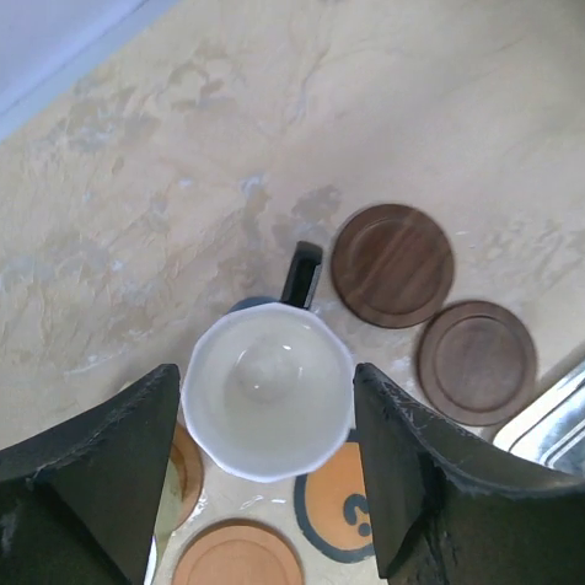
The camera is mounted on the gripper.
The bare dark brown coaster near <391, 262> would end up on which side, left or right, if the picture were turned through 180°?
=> left
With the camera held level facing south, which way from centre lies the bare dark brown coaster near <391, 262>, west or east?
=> west
